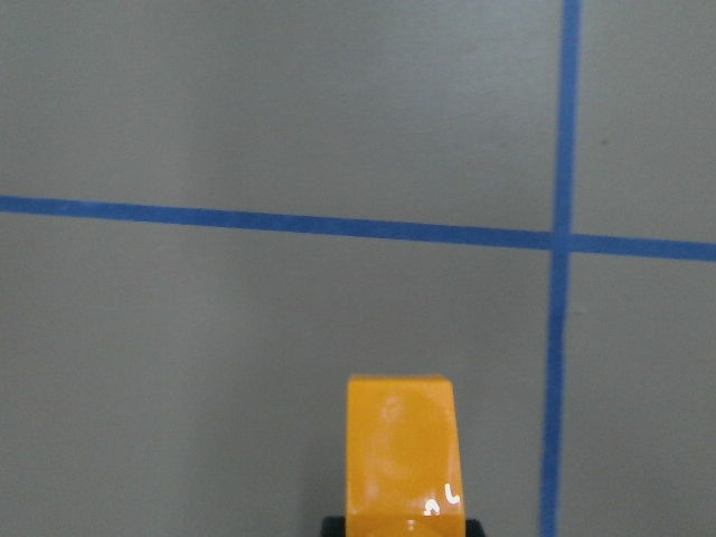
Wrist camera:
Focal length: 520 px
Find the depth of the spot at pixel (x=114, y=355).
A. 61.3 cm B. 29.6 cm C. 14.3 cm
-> B
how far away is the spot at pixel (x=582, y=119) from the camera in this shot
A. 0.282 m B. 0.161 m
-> A
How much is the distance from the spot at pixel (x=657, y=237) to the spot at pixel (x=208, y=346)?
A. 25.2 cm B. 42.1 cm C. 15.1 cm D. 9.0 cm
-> A
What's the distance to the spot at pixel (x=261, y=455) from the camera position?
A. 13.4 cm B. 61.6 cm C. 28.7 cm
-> C
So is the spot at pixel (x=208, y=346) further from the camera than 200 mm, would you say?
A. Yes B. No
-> A
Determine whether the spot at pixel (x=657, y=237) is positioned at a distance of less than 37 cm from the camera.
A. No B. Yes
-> B
